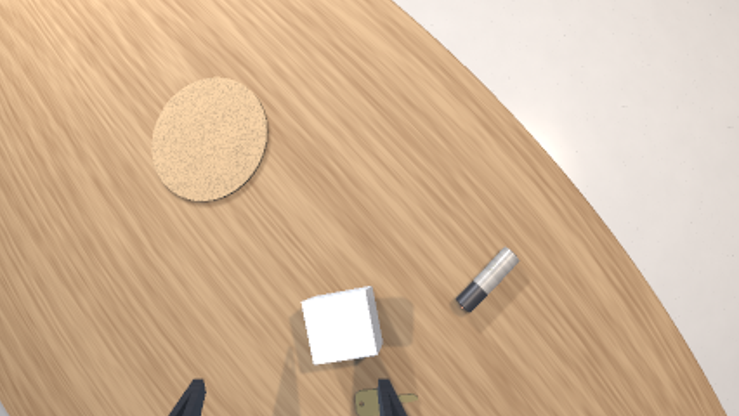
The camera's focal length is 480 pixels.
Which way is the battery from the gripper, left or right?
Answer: right
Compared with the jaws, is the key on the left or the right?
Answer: right
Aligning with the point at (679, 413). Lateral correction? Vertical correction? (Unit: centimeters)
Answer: right 28.8 cm, down 14.0 cm
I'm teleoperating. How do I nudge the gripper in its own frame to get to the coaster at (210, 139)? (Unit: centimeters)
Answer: left 7.7 cm, up 1.5 cm, forward 25.9 cm
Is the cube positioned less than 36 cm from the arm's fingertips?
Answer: yep
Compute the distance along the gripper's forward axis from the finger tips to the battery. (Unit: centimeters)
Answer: 16.6 cm
